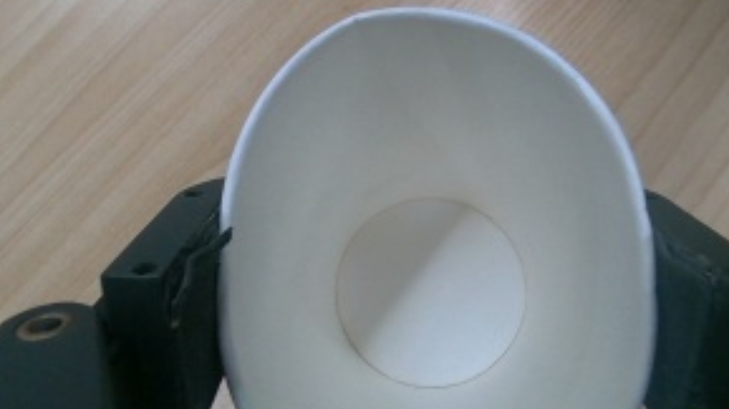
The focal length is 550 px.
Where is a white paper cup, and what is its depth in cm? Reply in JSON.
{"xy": [432, 276], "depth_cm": 12.9}
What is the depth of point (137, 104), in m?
0.212
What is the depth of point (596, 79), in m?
0.184
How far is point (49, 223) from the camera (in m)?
0.204
